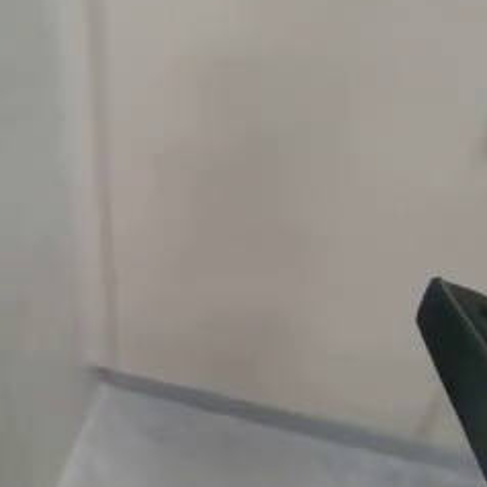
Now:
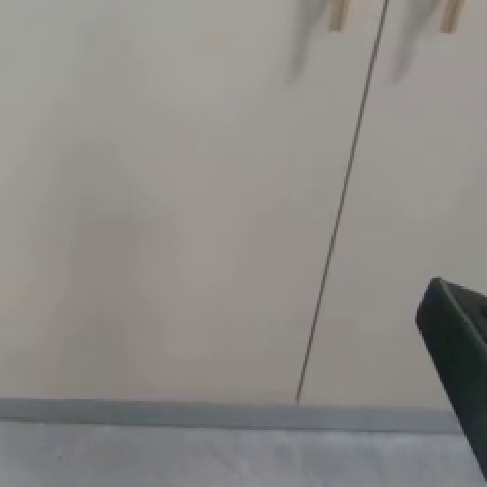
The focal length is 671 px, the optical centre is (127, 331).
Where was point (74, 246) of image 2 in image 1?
[237, 265]
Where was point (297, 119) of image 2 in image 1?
[480, 195]
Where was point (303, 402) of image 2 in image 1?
[426, 439]
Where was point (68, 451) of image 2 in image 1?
[190, 432]
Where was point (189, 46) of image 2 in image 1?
[388, 115]
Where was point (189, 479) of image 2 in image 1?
[297, 483]
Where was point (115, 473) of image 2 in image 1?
[230, 462]
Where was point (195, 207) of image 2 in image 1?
[359, 254]
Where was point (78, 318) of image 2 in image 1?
[226, 325]
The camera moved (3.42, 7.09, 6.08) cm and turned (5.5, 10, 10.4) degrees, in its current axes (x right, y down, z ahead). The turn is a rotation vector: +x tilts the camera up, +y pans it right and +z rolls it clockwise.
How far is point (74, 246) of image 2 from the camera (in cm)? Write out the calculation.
Same point in image 1: (237, 265)
Lens distortion: small
With the camera's turn undone = (237, 265) rotated by (-5.5, -10, -10.4) degrees = (112, 322)
Disparity in y = 322 − 246 = 76 px
Pixels from centre = 322 − 331 = -9 px
Depth = (focal length × move down − pixels from centre × move ahead) ÷ disparity = (671 × 7.09 − (-9) × 6.08) ÷ 76 = (4757.39 − (-54.72)) ÷ 76 = 4812.11 ÷ 76 = 63.3 cm
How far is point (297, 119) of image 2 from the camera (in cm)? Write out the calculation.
Same point in image 1: (480, 195)
Lens distortion: small
With the camera's turn undone = (480, 195) rotated by (-5.5, -10, -10.4) degrees = (316, 222)
Disparity in y = 222 − 119 = 103 px
Pixels from centre = 222 − 331 = -109 px
Depth = (focal length × move down − pixels from centre × move ahead) ÷ disparity = (671 × 7.09 − (-109) × 6.08) ÷ 103 = (4757.39 − (-662.72)) ÷ 103 = 5420.11 ÷ 103 = 52.6 cm
